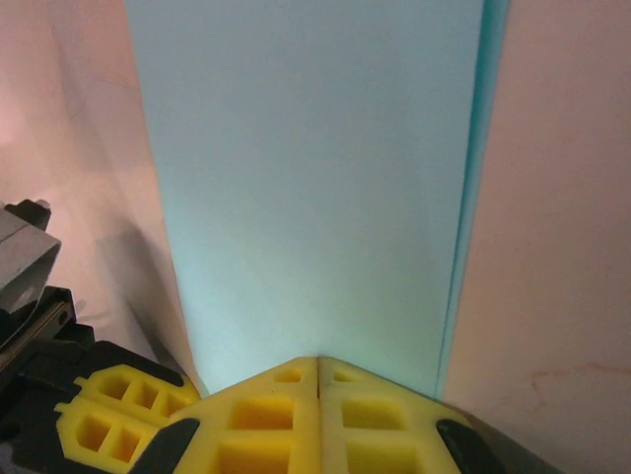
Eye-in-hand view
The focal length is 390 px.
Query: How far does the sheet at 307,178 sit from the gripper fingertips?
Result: The Euclidean distance from the gripper fingertips to the sheet at 307,178 is 4.8 cm.
